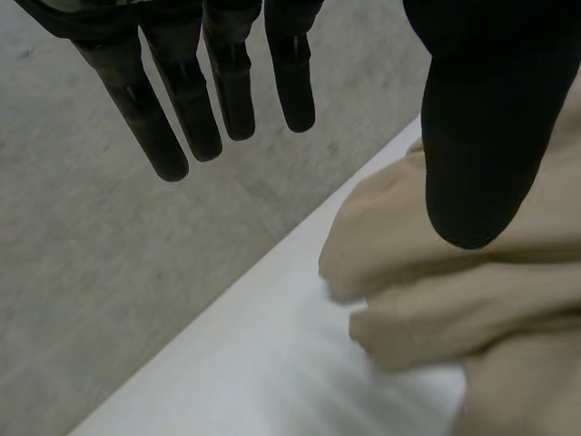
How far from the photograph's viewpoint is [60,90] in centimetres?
54.7

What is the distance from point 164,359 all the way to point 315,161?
45.4 centimetres

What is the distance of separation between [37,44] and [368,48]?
0.608 metres

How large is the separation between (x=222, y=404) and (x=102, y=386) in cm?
32.6

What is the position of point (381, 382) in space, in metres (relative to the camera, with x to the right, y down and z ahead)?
(0.073, 0.132, 0.288)

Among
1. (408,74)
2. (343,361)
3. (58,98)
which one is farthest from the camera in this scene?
(408,74)

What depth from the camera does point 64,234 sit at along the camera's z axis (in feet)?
1.818

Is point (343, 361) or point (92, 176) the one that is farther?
point (92, 176)

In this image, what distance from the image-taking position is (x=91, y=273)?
0.570 meters

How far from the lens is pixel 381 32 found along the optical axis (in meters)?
0.783

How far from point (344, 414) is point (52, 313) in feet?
1.616

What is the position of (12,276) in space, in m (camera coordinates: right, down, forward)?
(-0.418, 0.083, 0.528)

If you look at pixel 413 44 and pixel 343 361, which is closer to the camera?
pixel 343 361

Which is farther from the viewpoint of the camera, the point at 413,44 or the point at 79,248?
the point at 413,44

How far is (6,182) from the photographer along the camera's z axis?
0.523 meters

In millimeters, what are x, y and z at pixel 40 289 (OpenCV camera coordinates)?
(-386, 105, 543)

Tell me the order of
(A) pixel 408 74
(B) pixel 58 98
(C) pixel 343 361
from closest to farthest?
1. (C) pixel 343 361
2. (B) pixel 58 98
3. (A) pixel 408 74

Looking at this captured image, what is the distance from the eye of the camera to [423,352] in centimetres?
28.0

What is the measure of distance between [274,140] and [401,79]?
1.148 ft

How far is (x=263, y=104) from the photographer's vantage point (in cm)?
67.9

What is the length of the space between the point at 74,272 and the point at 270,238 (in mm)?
335

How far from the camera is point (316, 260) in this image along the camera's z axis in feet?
1.720

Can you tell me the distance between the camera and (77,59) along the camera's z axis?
0.556m
